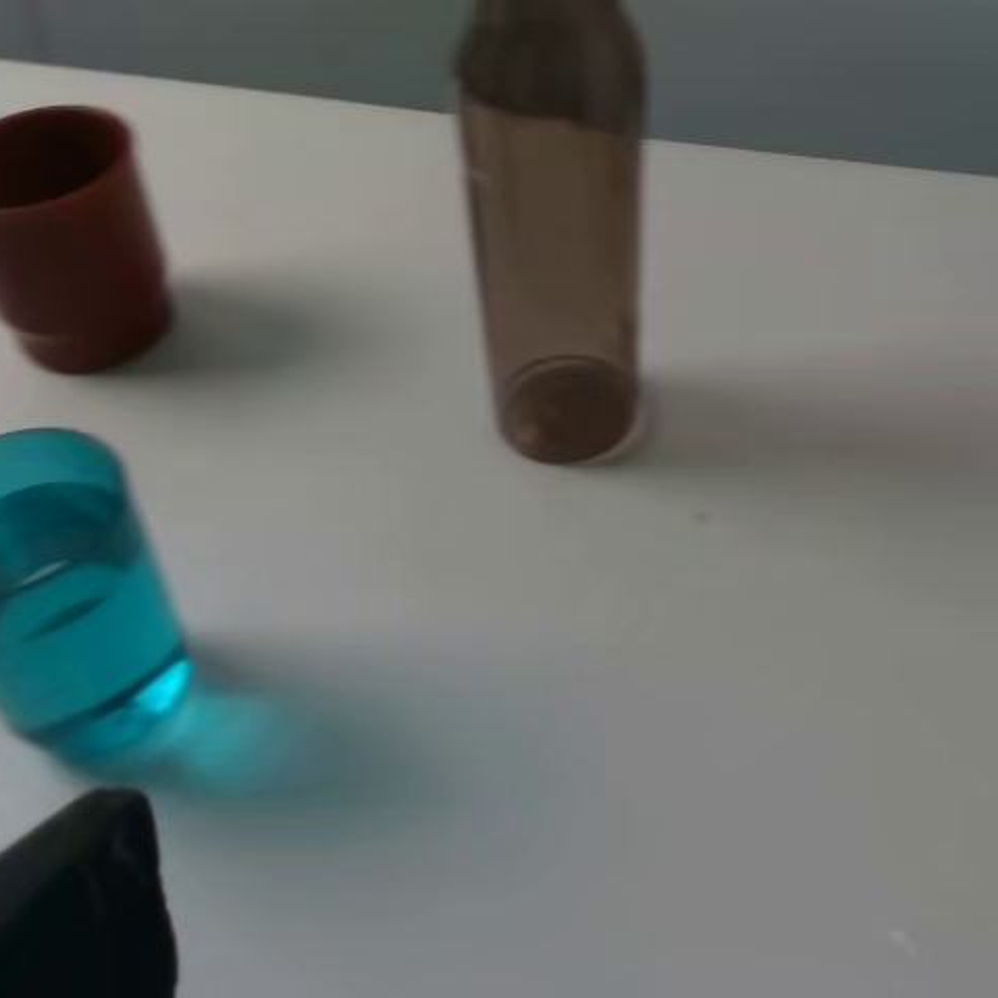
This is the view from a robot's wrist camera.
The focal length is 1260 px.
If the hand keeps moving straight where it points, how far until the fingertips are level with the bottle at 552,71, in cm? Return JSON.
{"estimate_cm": 31.7}
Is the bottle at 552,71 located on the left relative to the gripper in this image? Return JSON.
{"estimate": true}
